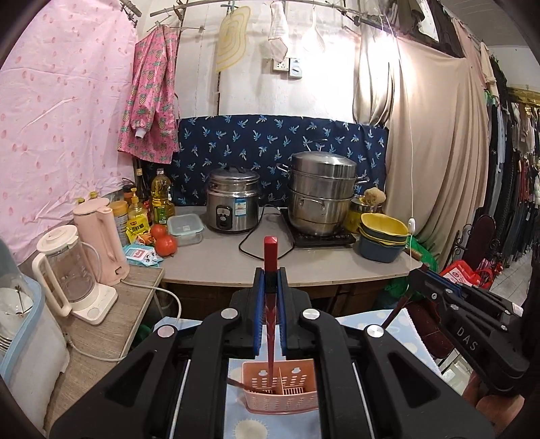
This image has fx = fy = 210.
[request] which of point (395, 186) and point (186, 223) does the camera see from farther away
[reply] point (395, 186)
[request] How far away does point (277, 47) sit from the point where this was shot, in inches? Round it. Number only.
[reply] 28
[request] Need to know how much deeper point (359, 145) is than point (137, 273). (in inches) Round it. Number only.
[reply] 19
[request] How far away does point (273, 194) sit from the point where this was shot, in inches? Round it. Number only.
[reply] 46
